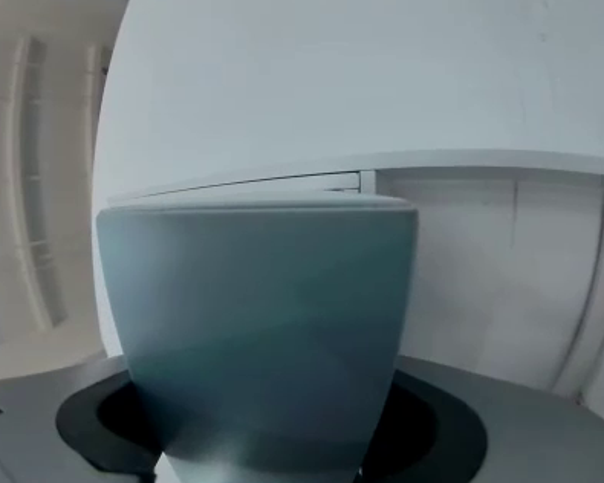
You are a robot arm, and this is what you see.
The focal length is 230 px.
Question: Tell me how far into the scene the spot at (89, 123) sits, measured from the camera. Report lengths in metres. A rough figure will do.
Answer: 3.07 metres

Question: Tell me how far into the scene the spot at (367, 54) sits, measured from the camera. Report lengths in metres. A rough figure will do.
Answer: 0.38 metres

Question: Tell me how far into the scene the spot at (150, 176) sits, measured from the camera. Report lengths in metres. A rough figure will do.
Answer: 0.77 metres

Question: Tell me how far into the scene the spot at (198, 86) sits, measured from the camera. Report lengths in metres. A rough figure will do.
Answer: 0.58 metres

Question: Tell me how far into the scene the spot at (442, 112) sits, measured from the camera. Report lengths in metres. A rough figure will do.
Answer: 0.36 metres

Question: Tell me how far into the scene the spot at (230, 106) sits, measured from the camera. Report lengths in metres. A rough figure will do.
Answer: 0.55 metres

